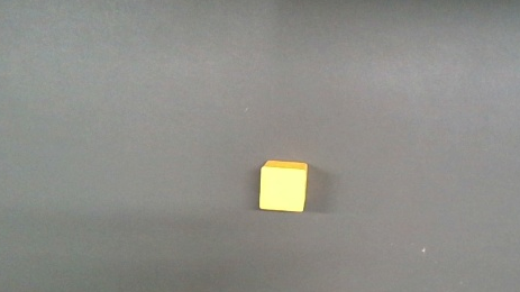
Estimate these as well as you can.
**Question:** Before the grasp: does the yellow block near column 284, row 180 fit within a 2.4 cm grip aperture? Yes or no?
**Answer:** no

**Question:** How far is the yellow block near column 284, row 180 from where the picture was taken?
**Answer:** approx. 0.497 m

